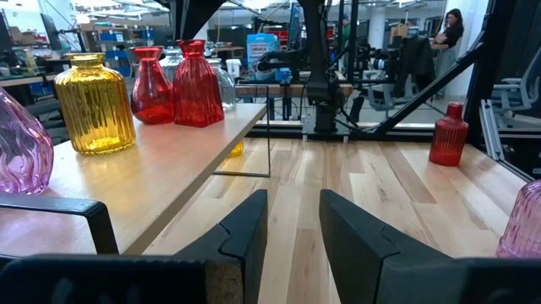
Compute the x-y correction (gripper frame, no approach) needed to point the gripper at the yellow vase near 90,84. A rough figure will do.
Aligning the claw with the yellow vase near 90,84 in the gripper's frame takes 177mm to the left and 30mm up.
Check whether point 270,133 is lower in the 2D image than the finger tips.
No.
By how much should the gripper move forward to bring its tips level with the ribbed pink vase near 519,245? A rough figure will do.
The ribbed pink vase near 519,245 lies ahead of the gripper tips, along the gripper axis, by 149mm.
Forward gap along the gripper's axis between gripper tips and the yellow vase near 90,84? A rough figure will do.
For the fingertips to be even with the yellow vase near 90,84, the arm must advance 158mm.
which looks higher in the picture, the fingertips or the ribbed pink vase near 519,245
In the picture, the fingertips appear higher than the ribbed pink vase near 519,245.
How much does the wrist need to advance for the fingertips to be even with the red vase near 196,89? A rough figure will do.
Only counting the approach direction, the red vase near 196,89 is forward of the fingertip plane by 268mm.
